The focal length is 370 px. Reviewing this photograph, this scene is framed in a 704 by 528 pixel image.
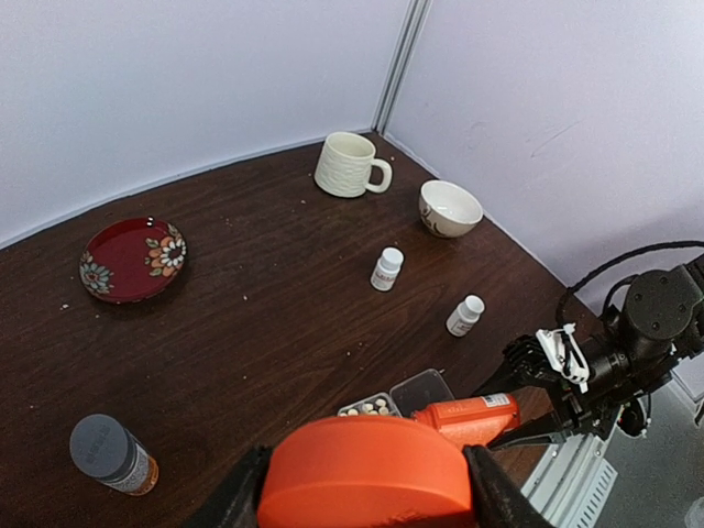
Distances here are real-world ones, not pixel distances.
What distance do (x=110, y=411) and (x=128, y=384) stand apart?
3.9 cm

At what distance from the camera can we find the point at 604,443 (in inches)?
17.12

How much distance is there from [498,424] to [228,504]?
30.7 cm

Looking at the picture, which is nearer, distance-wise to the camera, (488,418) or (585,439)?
(488,418)

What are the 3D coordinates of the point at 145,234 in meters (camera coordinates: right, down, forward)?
(-0.315, -0.059, 0.477)

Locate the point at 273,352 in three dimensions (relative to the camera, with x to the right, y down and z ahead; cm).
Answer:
(-10.5, 9.2, 42.6)

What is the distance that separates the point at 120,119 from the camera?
0.46 meters

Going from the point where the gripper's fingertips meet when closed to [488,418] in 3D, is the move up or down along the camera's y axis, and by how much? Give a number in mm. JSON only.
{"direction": "down", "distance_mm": 80}

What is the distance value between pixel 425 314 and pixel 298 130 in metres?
0.49

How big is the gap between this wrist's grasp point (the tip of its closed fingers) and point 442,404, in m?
0.26

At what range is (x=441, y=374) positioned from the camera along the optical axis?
0.46 metres

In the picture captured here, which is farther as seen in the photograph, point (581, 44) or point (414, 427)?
point (581, 44)

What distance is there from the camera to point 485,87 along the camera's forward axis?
68.3 centimetres

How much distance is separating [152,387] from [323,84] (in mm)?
652

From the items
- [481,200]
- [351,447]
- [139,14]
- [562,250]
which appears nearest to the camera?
[351,447]

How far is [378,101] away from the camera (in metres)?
0.85

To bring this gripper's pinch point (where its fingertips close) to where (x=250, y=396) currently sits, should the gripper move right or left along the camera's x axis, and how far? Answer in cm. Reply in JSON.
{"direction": "left", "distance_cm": 12.4}

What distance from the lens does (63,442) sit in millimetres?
277

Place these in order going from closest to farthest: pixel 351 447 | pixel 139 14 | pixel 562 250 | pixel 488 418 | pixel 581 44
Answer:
pixel 351 447, pixel 488 418, pixel 139 14, pixel 581 44, pixel 562 250

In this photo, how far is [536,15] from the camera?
533mm

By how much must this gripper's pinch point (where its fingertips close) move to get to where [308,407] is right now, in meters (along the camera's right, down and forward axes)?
(-0.060, 0.094, 0.298)

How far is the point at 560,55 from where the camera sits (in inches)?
21.32

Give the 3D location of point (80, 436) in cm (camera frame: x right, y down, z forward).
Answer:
(-21.5, 12.3, 20.9)

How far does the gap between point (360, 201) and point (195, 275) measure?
1.068 ft

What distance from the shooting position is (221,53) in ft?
1.66

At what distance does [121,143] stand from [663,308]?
28.17 inches
